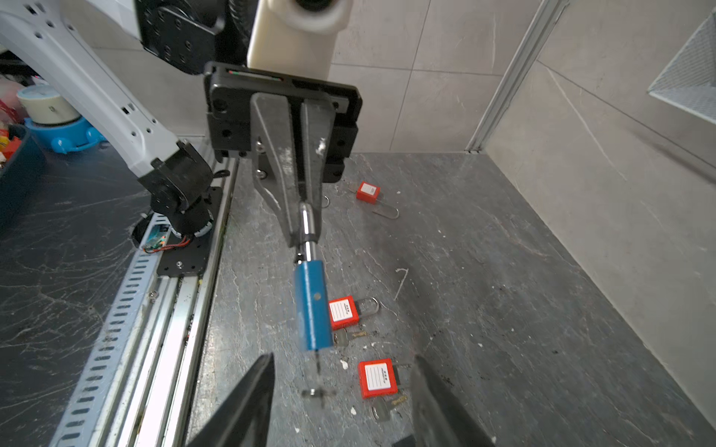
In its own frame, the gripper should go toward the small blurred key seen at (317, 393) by 3.0 centimeters to the left and 24.9 centimeters down.
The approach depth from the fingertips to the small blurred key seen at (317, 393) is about 14.0 centimeters.
